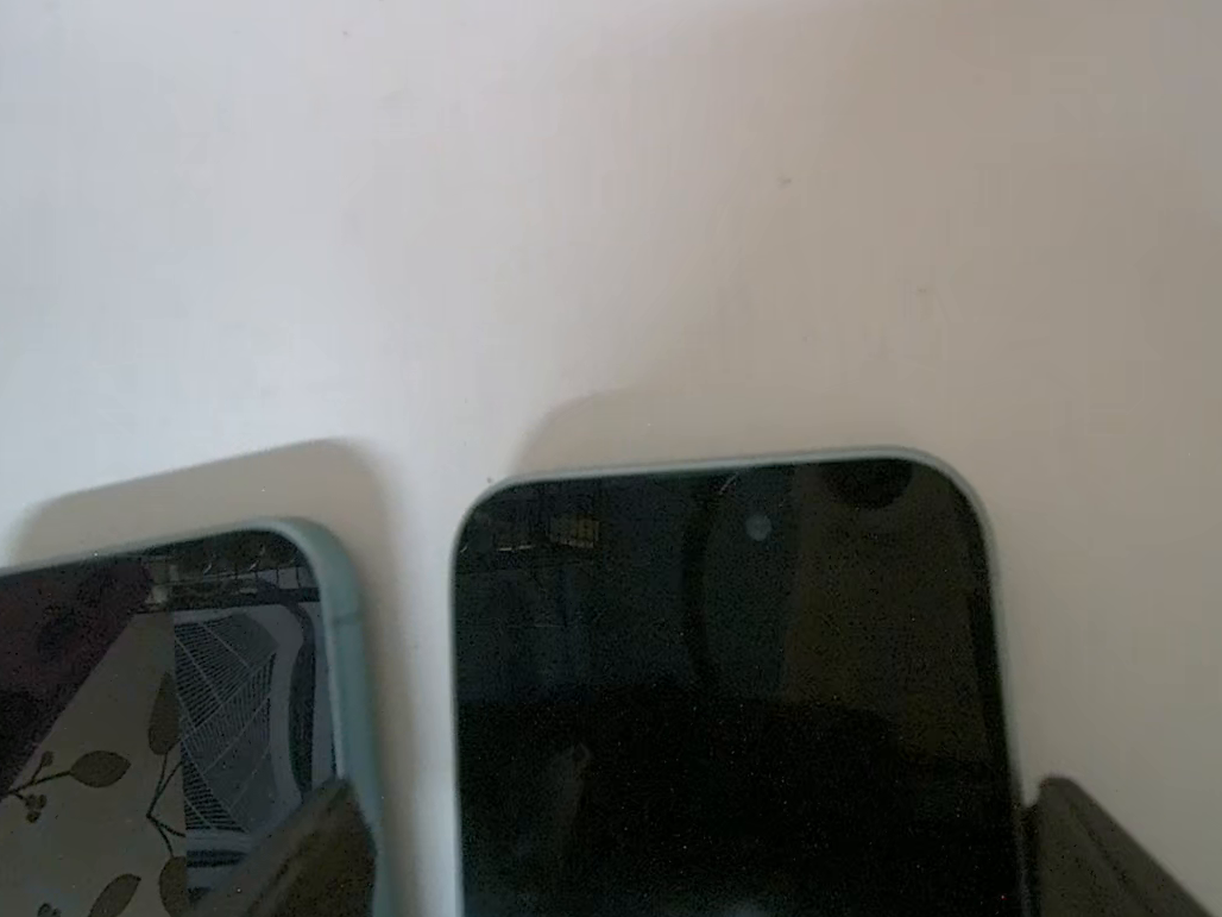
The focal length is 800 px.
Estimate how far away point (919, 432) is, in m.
0.109
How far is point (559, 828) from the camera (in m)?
0.103
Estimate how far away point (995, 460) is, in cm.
10.7
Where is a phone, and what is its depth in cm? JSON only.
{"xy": [736, 787], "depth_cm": 10.0}
